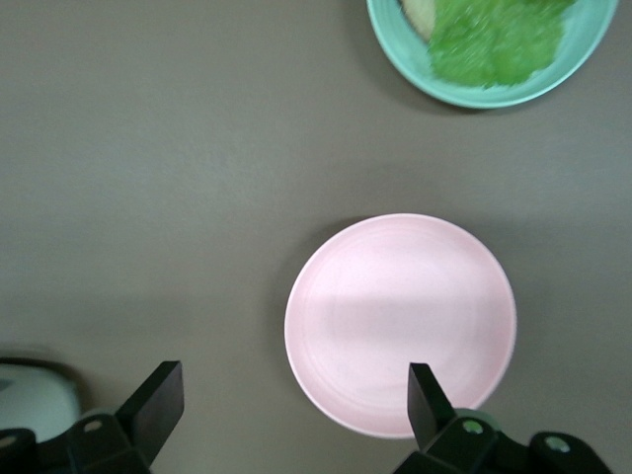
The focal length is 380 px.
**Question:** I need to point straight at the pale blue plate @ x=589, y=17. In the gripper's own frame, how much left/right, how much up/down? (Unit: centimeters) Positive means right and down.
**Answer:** (23.6, -23.5)

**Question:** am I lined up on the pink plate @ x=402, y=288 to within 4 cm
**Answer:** no

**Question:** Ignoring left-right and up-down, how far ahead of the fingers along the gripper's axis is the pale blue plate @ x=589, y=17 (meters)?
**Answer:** 0.176

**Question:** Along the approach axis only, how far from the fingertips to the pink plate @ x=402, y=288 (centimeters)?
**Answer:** 18.7

